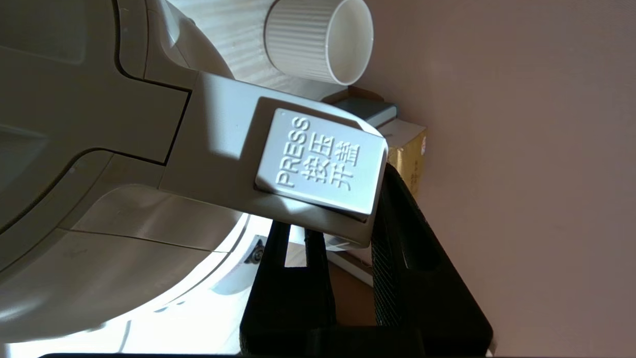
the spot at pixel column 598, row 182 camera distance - 41.6 cm
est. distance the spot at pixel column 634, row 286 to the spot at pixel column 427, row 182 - 32.5 cm
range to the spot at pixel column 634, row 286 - 46.9 cm
